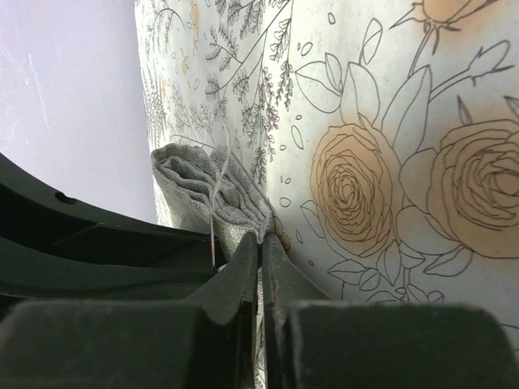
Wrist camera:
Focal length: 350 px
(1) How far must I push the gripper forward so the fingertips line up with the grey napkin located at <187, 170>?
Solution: ~4.4 cm
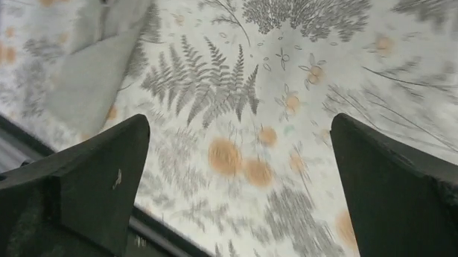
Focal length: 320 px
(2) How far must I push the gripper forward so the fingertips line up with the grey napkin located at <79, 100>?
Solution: ~18.6 cm
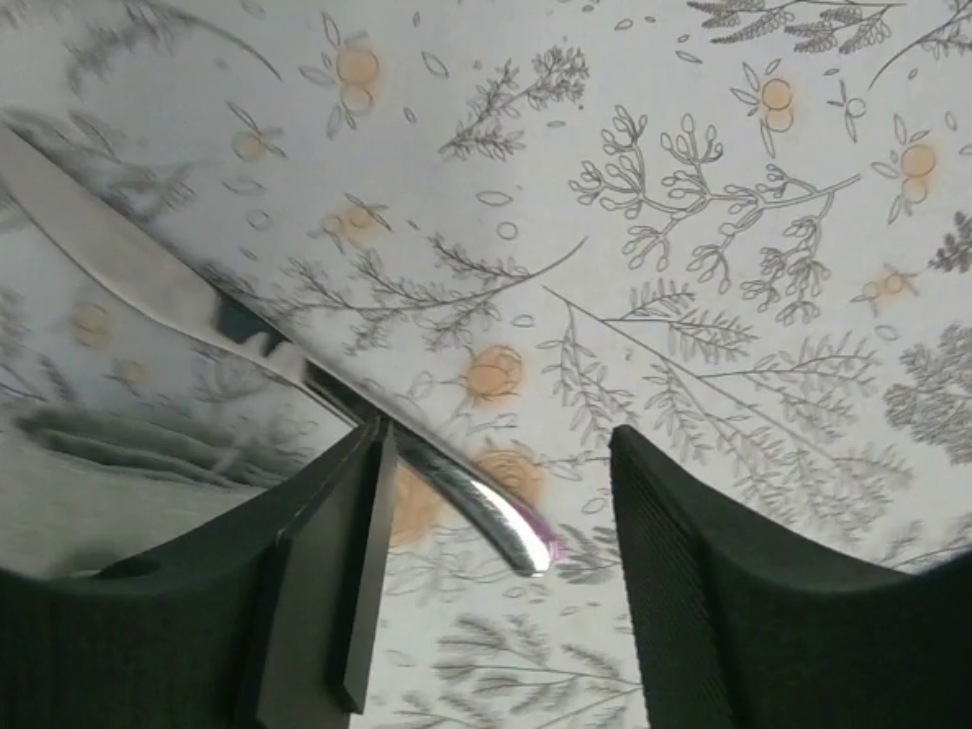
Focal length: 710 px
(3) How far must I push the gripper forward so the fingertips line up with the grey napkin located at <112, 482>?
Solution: ~1.4 cm
